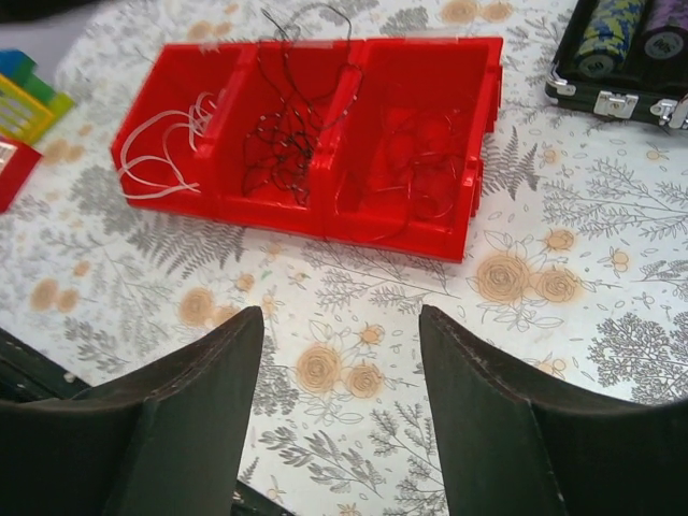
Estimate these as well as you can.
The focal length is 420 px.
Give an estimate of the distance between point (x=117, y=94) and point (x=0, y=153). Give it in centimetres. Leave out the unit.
17
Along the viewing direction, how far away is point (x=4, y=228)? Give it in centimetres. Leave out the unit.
55
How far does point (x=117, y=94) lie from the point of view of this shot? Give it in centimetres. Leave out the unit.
59
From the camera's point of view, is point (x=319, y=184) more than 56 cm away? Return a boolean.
false
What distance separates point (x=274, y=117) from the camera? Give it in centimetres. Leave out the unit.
45
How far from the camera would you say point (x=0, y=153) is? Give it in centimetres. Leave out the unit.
56
